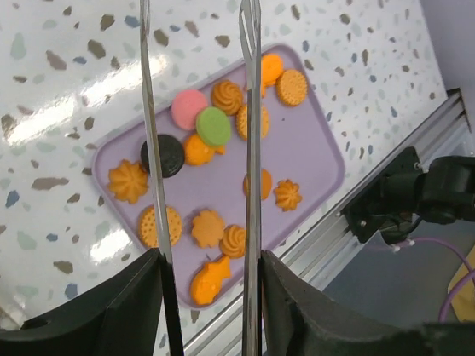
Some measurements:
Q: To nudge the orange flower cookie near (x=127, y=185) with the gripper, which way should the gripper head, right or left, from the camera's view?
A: Left
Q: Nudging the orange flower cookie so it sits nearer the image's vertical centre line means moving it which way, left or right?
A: Right
